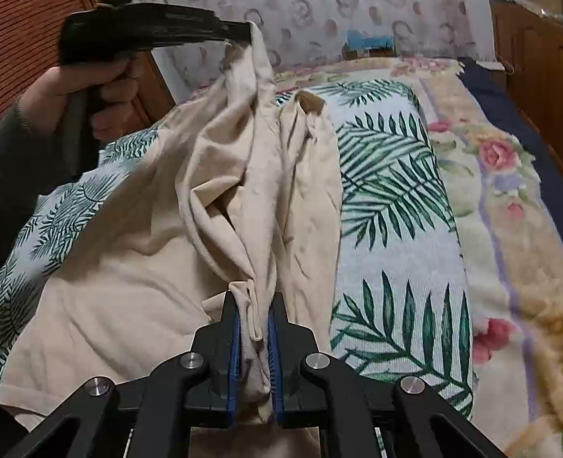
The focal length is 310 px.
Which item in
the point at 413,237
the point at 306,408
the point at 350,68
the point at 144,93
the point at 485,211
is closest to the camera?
the point at 306,408

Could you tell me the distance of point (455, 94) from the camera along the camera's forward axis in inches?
34.81

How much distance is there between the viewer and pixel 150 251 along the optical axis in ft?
0.746

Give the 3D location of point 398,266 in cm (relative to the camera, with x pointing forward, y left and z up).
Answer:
(19.0, -7.5, -2.4)

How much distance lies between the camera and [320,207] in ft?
0.776

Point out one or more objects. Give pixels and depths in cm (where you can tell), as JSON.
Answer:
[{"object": "beige garment", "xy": [135, 262], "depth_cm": 22.0}, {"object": "palm-leaf cloth", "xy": [394, 192], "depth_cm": 23.5}, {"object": "bed", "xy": [556, 262]}]

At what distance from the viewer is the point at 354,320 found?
174 millimetres

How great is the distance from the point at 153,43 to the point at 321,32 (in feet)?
6.404

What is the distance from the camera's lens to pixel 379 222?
219 mm

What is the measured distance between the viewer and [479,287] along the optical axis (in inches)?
17.10

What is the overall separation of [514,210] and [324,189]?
1.691 feet

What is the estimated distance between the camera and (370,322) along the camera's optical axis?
0.558 ft

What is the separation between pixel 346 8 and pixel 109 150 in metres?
1.790

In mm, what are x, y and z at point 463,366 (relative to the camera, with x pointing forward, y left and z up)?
(137, -100, -74)

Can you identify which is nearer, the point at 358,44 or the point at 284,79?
the point at 284,79

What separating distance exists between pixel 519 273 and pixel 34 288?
2.369 feet

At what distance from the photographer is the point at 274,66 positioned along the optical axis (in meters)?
1.986

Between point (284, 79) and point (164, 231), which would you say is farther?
point (284, 79)
